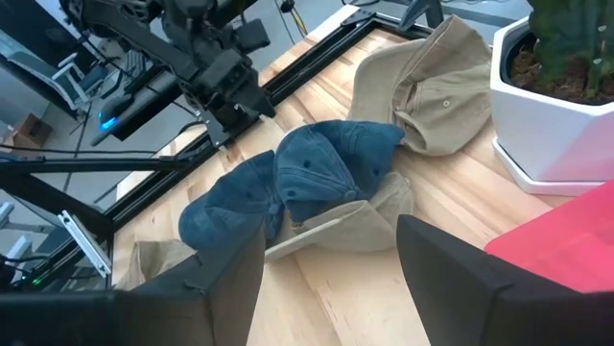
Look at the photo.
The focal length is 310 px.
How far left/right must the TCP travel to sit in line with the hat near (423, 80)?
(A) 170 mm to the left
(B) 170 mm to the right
(B) 170 mm to the right
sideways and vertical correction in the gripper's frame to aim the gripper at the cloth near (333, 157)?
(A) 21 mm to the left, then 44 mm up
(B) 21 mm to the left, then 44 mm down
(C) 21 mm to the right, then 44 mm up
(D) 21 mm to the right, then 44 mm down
(D) 21 mm to the right, then 44 mm down
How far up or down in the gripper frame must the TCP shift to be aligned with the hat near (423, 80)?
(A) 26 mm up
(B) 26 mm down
(A) 26 mm up
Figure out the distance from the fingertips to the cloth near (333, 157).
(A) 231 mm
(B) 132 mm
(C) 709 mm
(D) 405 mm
(A) 231 mm
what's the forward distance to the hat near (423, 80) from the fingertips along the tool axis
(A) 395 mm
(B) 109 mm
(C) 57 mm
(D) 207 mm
(A) 395 mm
